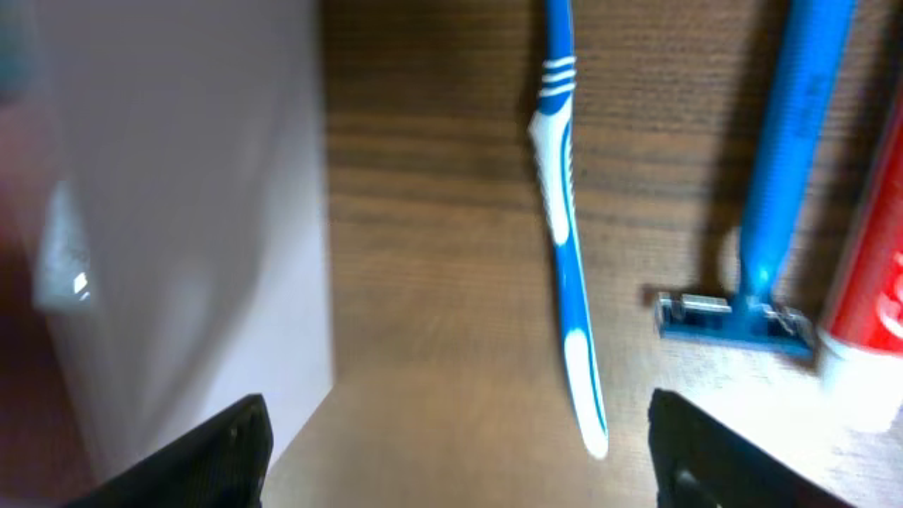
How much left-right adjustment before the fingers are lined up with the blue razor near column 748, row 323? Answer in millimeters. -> 92 millimeters to the right
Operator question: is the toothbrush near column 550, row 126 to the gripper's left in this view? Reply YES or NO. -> NO
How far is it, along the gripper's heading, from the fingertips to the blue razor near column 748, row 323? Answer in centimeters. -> 4.6 centimeters
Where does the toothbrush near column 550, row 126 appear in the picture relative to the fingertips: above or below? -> above
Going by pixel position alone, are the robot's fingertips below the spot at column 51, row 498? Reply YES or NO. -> NO
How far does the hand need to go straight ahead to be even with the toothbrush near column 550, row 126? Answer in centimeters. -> 6.6 centimeters
